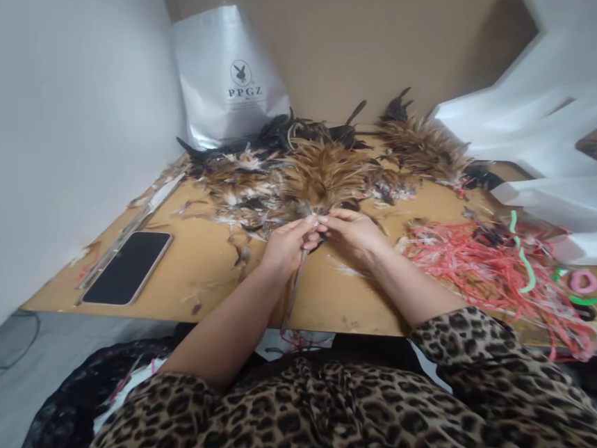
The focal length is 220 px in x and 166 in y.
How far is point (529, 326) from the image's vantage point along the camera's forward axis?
0.343m

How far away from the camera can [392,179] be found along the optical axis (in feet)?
1.684

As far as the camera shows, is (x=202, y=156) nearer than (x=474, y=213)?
No

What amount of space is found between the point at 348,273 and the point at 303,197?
0.191 meters

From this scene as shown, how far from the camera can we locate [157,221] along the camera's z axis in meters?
0.464

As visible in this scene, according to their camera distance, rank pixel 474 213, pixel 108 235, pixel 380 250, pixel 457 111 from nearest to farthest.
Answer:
pixel 380 250
pixel 108 235
pixel 474 213
pixel 457 111

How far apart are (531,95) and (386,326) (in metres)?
0.839

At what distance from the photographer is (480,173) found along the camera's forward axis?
55.7 centimetres

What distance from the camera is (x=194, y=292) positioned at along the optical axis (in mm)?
357

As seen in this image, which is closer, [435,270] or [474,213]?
[435,270]

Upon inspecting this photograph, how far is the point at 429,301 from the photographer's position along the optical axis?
295mm

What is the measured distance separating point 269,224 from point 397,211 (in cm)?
28.0

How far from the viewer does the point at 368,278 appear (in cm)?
38.2

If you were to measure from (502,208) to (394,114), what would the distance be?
0.473 m

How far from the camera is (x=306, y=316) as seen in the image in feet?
1.109

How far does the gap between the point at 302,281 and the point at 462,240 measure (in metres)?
0.314

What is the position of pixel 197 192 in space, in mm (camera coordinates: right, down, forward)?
(-240, -100, 510)

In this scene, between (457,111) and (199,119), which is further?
(457,111)

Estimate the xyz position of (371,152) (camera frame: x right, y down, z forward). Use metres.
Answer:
(0.221, -0.286, 0.648)

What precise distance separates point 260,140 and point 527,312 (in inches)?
26.76

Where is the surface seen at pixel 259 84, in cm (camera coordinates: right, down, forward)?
(-8.9, -42.3, 46.8)

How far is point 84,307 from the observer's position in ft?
1.098

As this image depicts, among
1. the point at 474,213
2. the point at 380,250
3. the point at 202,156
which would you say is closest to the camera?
the point at 380,250
